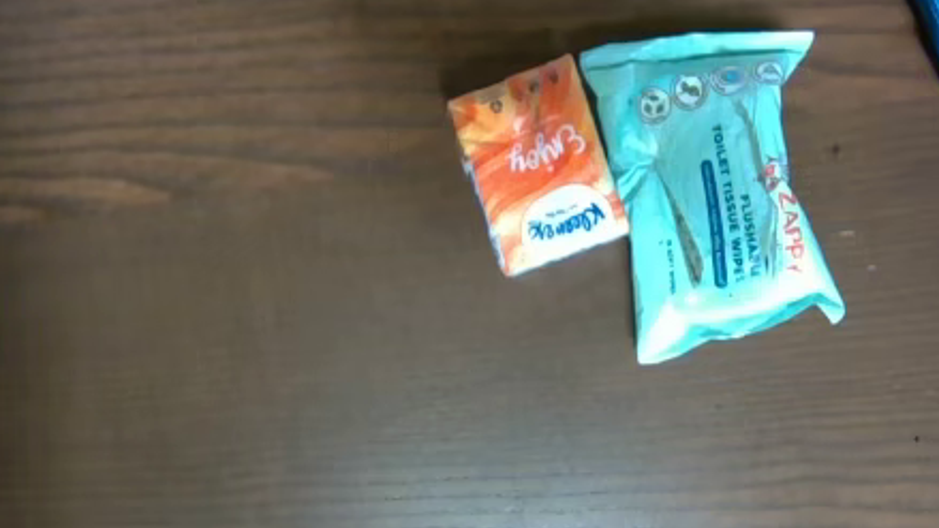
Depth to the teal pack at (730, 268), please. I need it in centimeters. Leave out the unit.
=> 25.8
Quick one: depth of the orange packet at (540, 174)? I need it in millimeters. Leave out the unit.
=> 270
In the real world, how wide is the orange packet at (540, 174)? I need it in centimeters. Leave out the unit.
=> 5.0
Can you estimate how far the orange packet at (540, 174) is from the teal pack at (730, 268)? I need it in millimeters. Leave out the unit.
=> 80
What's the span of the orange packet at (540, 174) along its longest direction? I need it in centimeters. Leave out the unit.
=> 7.3
